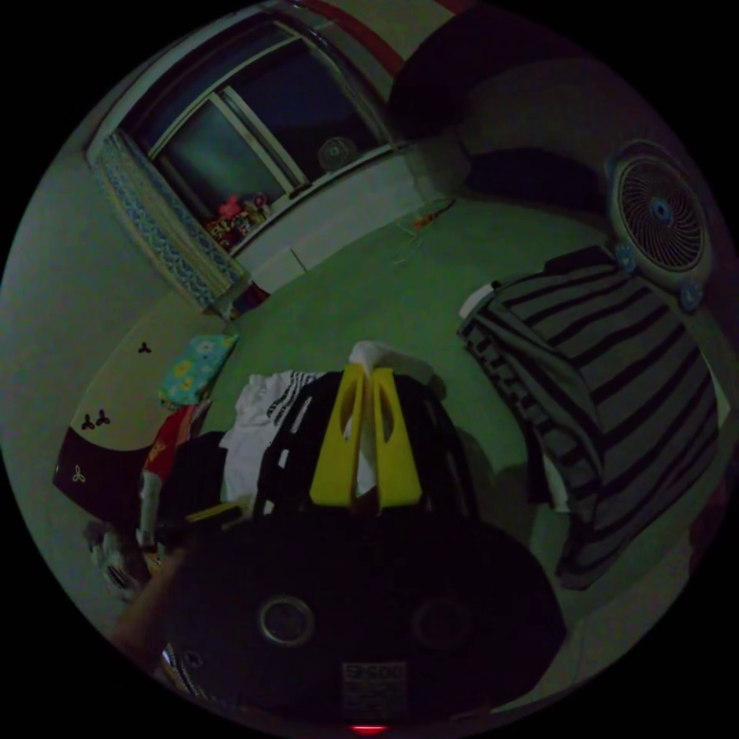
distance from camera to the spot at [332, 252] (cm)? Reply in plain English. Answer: The camera is 159.1 cm from the spot at [332, 252].
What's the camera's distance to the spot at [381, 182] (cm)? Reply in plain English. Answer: The depth is 124.0 cm.
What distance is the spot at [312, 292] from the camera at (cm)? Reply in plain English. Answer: Close to 116.7 cm.
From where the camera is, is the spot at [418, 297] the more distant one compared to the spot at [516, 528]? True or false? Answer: true
